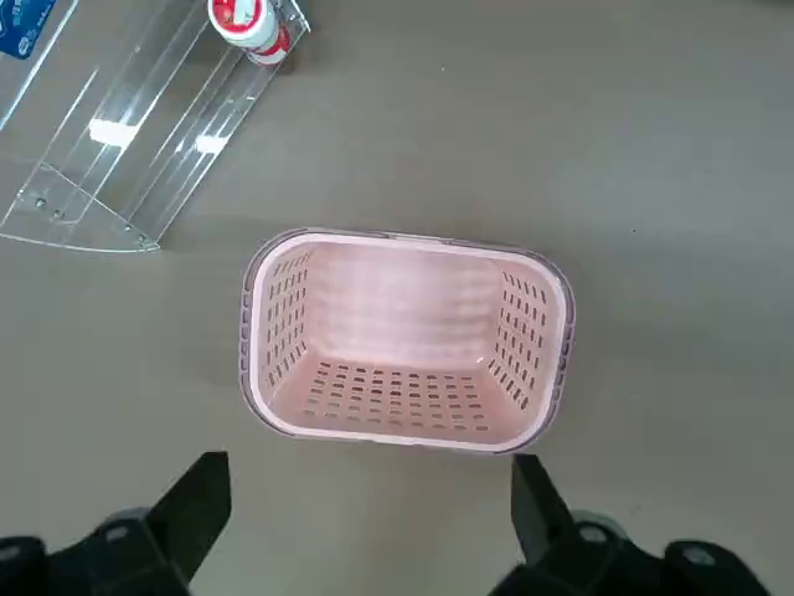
Operator: How far ahead of the fingertips is the white-and-red container near x=246, y=24, measured along the gripper's pointing direction?
(1) 30.4 centimetres
(2) 63.1 centimetres
(3) 14.7 centimetres
Robot: (1) 30.4 centimetres
Operator: Could you work out how far sideways the hand needs to shift to line up with the white-and-red container near x=246, y=24?
(1) left: 13.4 centimetres
(2) right: 13.4 centimetres
Robot: (1) left: 13.4 centimetres
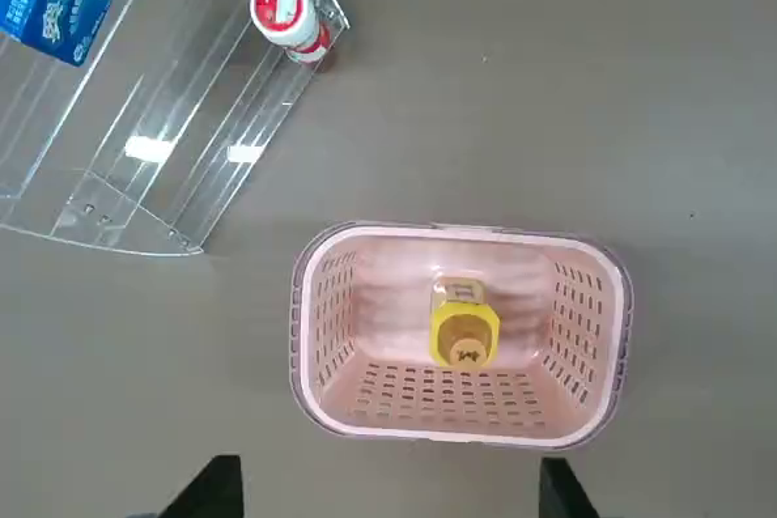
Operator: How far ahead of the fingertips is the pink basket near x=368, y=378, measured along the gripper's pointing direction?
(1) 179.8 centimetres
(2) 41.0 centimetres
(3) 85.8 centimetres
Robot: (2) 41.0 centimetres
Operator: Could you work out how far sideways the hand needs to shift to line up with the pink basket?
(1) left: 5.8 centimetres
(2) right: 5.8 centimetres
Robot: (1) left: 5.8 centimetres
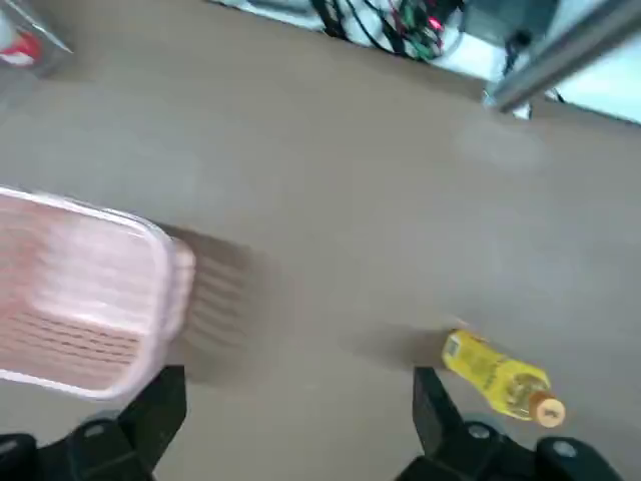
Operator: How far ahead of the fingertips is the tan cap, measured along the gripper's pointing direction?
(1) 9.0 centimetres
(2) 19.6 centimetres
Robot: (2) 19.6 centimetres
Operator: Could you work out how far sideways the hand needs to shift to line up with the tan cap?
(1) right: 21.6 centimetres
(2) left: 21.6 centimetres
Robot: (1) right: 21.6 centimetres
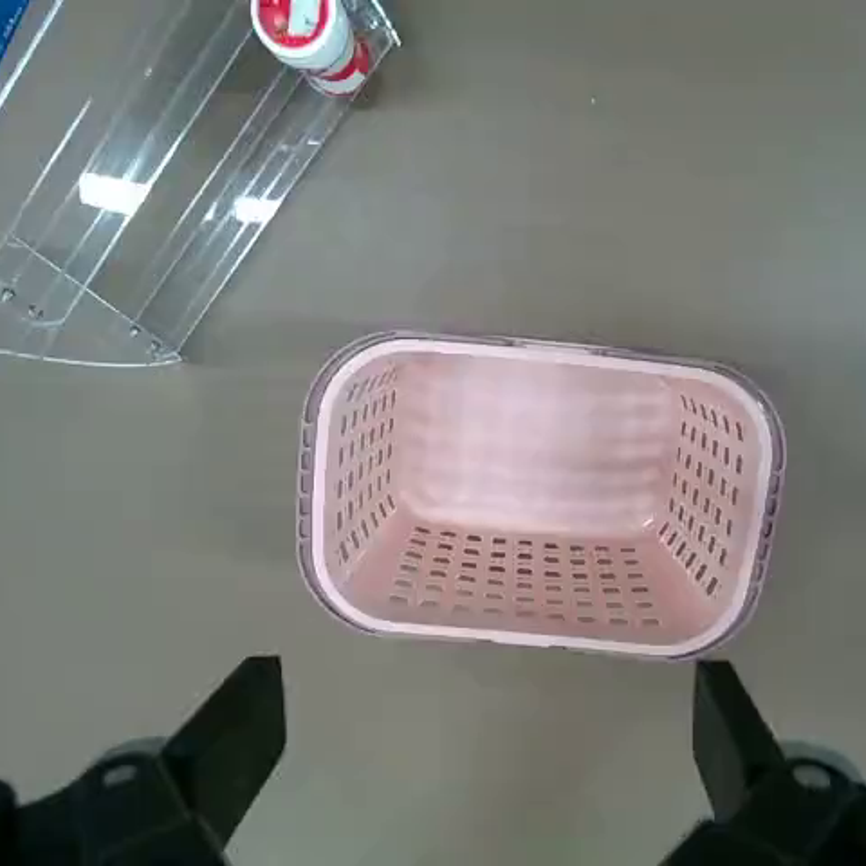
Operator: How far ahead of the fingertips is the white-and-red container near x=307, y=35, measured along the gripper's pointing direction?
(1) 278.4 centimetres
(2) 30.4 centimetres
(3) 133.1 centimetres
(4) 63.7 centimetres
Robot: (2) 30.4 centimetres
Operator: Could you work out how far sideways the hand needs to shift to line up with the white-and-red container near x=307, y=35?
(1) right: 13.4 centimetres
(2) left: 13.4 centimetres
Robot: (2) left: 13.4 centimetres
